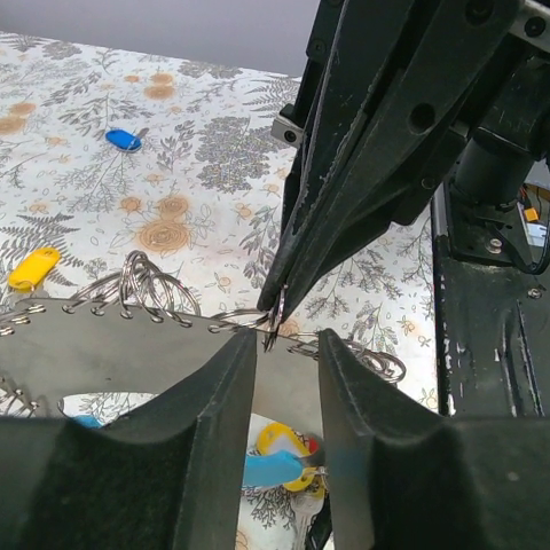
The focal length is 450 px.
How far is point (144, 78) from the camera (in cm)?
59.4
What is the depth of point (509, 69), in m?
0.157
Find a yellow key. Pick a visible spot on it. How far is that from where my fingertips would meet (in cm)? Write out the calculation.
Where the fingertips would meet: at (284, 336), depth: about 14.9 cm
Yellow key: at (34, 268), depth: about 34.1 cm
Forward = object depth - fingertip depth = 34.1 - 14.9 = 19.2 cm
Right of the fingertips: about -19.8 cm
Down from the fingertips: about -2.8 cm
Straight-line distance = sqrt(forward^2 + right^2 + down^2) = sqrt(19.2^2 + (-19.8)^2 + (-2.8)^2) = 27.7 cm
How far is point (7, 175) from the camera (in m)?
0.427
